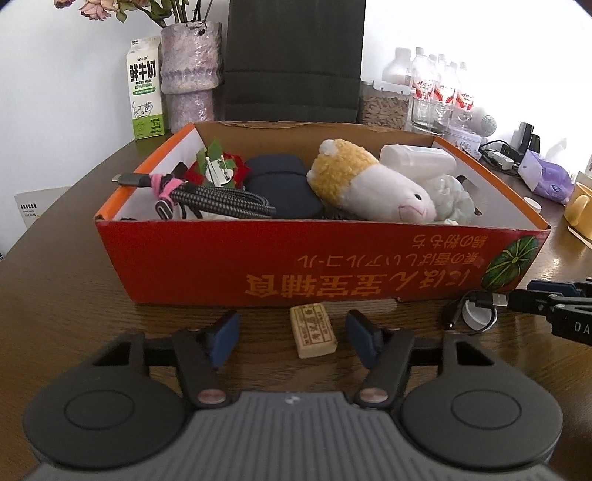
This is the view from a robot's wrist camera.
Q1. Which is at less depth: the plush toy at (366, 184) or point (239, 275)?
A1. point (239, 275)

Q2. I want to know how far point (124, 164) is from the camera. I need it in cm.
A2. about 39.4 centimetres

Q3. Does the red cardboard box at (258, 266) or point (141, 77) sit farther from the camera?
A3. point (141, 77)

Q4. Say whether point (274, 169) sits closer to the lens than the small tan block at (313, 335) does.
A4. no

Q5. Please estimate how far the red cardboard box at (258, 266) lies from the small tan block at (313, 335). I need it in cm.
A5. about 5.0 centimetres

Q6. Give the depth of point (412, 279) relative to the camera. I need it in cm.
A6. about 16.9 centimetres

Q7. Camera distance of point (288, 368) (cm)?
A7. about 14.8 centimetres

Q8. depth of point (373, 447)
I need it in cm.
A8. about 4.1 centimetres

